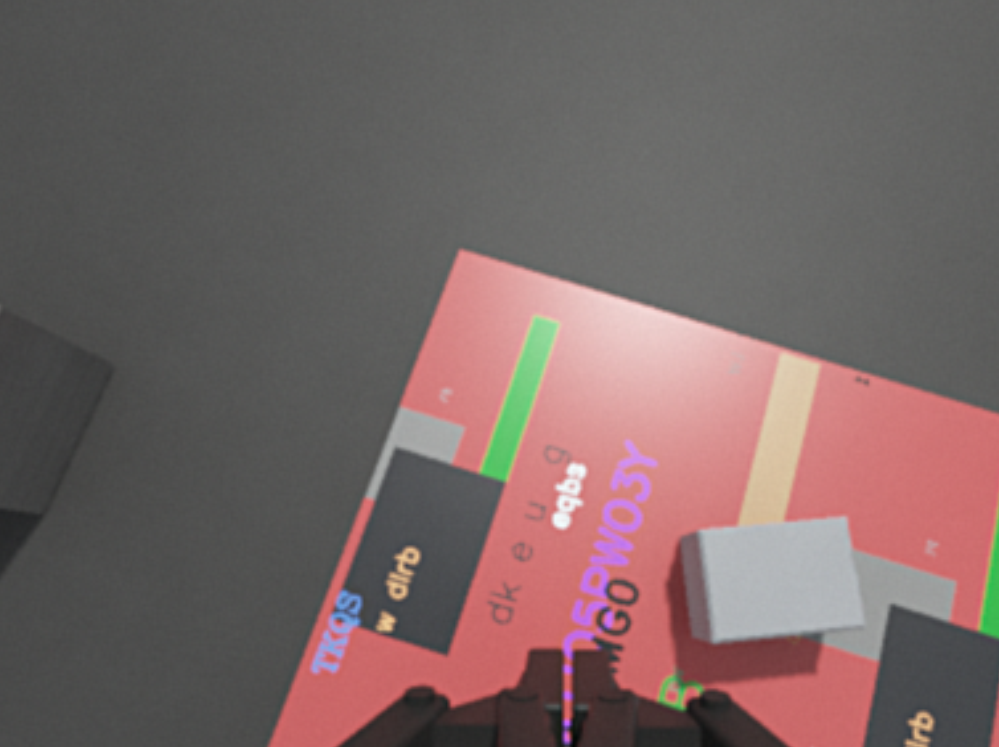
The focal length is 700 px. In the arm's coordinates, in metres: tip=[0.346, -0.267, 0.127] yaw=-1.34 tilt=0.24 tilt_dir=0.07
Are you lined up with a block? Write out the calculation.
Block: at (772, 581)
Where the gripper would land: (559, 672)
Error right in the image ≈ 0.051 m
Error up in the image ≈ 0.024 m
Image right, in the arm's axes = (cos(yaw), sin(yaw)) = (cos(-1.34), sin(-1.34)) = (0.229, -0.973)
Image up, in the arm's axes = (-sin(yaw), cos(yaw)) = (0.973, 0.229)
Move = error right × image right + error up × image up = 0.051 × (0.229, -0.973) + 0.024 × (0.973, 0.229) = (0.035, -0.044) m
Target = tip + move = (0.346, -0.267) + (0.035, -0.044) = (0.381, -0.311) m
Length of the move = √(0.035² + (-0.044)²) = 0.056 m
Lined up (within 0.02 m)? 0.056 ≥ 0.02, so no
